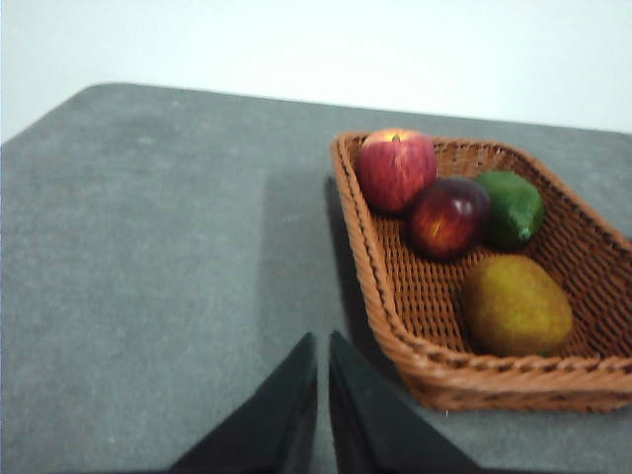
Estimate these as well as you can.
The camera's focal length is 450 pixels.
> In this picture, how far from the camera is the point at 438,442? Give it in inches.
about 2.9 inches
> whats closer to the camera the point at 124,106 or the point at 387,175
the point at 387,175
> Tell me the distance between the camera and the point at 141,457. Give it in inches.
about 8.2 inches
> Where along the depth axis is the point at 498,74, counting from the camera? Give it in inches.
about 27.9 inches
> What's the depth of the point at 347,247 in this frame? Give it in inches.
about 14.7 inches
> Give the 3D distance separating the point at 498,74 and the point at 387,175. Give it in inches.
about 17.7 inches
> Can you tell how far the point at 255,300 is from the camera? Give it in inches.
about 12.1 inches
